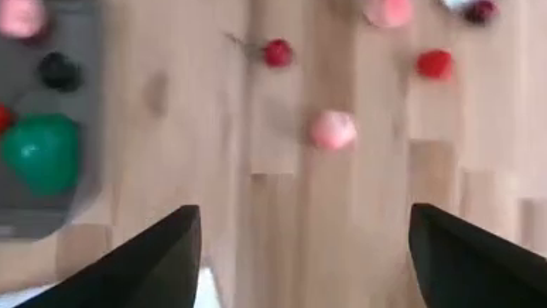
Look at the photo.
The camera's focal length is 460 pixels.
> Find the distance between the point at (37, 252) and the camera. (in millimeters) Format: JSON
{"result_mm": 334}
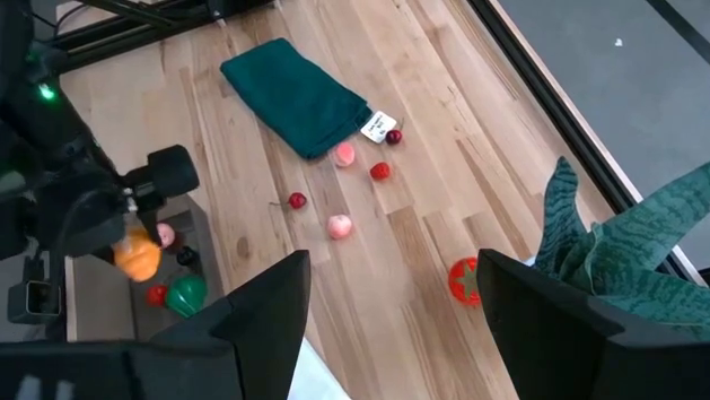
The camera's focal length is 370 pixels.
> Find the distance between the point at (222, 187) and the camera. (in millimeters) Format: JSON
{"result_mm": 544}
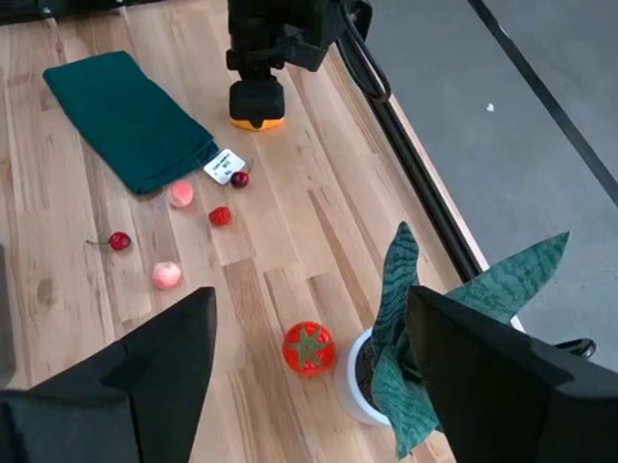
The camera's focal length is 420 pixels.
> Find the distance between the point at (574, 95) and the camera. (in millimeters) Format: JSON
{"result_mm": 2082}
